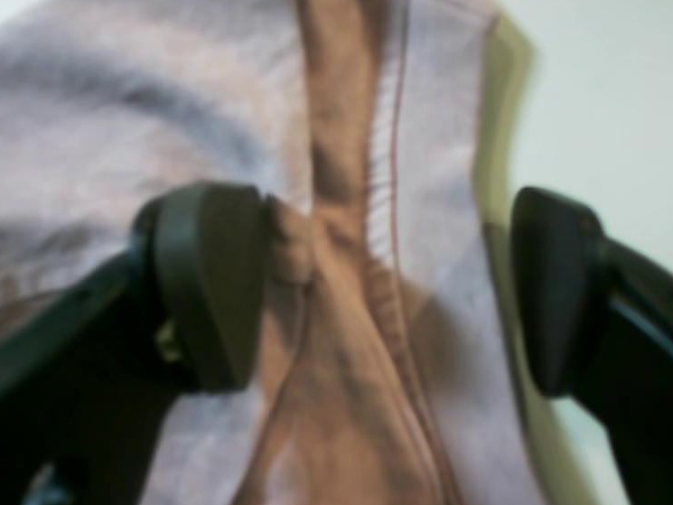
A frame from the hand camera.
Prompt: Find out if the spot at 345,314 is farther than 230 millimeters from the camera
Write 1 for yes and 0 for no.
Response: 0

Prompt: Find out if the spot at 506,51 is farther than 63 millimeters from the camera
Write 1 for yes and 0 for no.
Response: 1

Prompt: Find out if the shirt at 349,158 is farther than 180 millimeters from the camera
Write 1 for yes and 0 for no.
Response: 0

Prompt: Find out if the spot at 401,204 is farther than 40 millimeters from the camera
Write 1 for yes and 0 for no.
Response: 1

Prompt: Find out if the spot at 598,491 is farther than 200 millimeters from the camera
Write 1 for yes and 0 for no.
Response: 0

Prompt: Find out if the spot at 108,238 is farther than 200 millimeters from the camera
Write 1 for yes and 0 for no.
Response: 0

